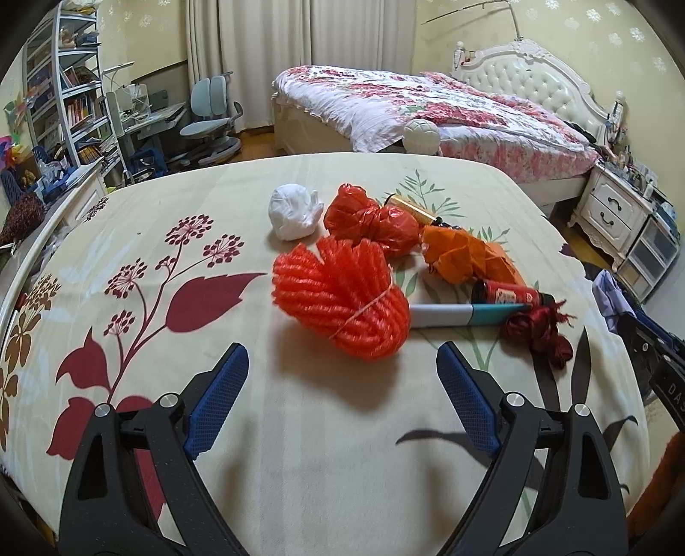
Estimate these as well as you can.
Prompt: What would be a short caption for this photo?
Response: Robot gripper facing a cluttered bedroom table

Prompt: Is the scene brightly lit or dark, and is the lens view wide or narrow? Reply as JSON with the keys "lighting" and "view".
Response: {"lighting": "bright", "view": "wide"}

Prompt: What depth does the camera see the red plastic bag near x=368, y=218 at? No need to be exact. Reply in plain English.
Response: Close to 8 inches.

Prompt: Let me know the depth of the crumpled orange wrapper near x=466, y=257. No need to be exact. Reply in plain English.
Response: It's roughly 6 inches from the lens.

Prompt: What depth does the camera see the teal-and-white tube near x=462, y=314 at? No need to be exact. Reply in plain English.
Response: The teal-and-white tube near x=462, y=314 sits about 6 inches away.

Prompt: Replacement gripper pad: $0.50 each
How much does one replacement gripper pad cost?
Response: $0.50

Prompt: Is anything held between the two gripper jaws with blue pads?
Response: No, nothing is gripped

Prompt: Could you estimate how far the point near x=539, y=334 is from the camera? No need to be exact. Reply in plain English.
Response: Roughly 5 inches from the viewpoint.

